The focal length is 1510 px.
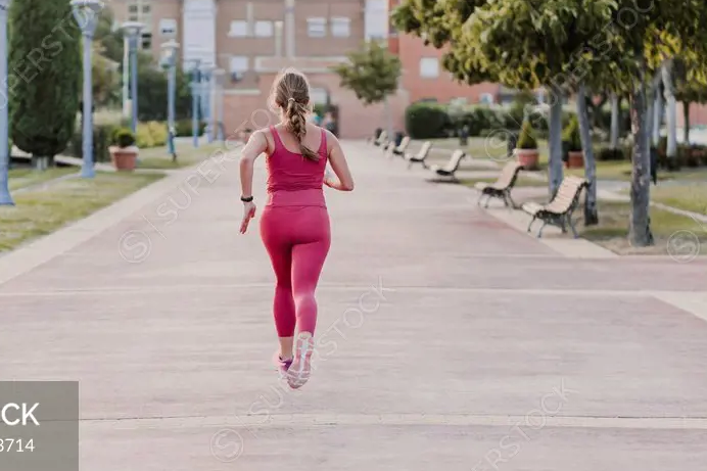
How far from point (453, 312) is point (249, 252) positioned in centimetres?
631

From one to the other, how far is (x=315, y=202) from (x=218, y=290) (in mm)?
6081

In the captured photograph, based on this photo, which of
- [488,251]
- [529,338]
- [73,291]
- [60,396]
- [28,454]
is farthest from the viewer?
[488,251]

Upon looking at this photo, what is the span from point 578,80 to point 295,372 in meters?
13.2

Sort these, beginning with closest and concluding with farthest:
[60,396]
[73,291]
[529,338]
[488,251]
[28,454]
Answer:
[28,454], [60,396], [529,338], [73,291], [488,251]

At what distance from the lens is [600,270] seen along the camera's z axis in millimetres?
17576

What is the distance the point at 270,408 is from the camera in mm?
8667

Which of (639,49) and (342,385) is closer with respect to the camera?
(342,385)

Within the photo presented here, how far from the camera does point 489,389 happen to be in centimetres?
937

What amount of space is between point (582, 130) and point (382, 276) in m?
11.4

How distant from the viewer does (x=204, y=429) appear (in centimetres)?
807

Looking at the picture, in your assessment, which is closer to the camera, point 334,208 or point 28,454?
point 28,454

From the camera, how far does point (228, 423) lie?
8.22m

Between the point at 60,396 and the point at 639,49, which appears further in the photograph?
the point at 639,49

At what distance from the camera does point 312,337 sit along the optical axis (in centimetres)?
902

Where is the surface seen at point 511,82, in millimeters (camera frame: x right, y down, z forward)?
(2612, -2537, 25044)

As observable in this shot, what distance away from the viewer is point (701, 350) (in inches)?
441

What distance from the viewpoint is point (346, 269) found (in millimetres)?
17133

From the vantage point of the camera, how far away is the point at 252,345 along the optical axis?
36.7ft

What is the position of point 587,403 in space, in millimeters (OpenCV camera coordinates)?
(1380, 986, 8980)

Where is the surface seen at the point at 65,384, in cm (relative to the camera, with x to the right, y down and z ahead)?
(-179, 93, 939)

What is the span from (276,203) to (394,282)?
271 inches

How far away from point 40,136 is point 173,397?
116 feet
